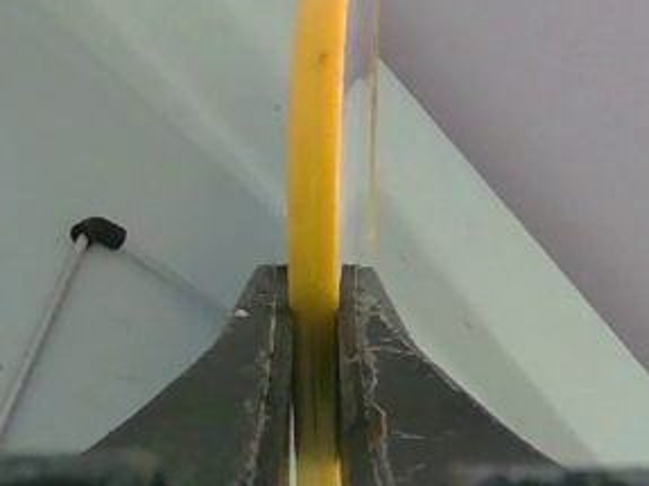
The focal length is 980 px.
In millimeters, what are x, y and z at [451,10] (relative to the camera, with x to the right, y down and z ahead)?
(116, -213, 874)

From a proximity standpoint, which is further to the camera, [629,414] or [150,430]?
[629,414]

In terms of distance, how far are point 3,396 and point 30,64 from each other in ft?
0.66

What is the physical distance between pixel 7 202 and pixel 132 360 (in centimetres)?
8.4

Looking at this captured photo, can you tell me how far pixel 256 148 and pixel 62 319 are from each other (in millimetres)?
234

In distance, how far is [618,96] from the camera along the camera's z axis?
833mm

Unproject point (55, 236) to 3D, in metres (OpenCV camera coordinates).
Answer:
(-0.114, -0.003, 0.416)

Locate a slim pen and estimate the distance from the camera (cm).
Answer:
(35, 344), 36.5 cm

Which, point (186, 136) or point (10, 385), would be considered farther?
point (186, 136)

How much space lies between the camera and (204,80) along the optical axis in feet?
1.98

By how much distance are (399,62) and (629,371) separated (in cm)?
34.4

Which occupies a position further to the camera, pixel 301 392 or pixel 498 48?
pixel 498 48

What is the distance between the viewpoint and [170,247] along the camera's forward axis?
466mm

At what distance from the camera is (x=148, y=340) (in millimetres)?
414

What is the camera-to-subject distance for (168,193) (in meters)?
0.49

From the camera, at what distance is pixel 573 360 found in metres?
0.74

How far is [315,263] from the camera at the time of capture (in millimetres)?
122

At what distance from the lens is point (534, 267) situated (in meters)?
0.81
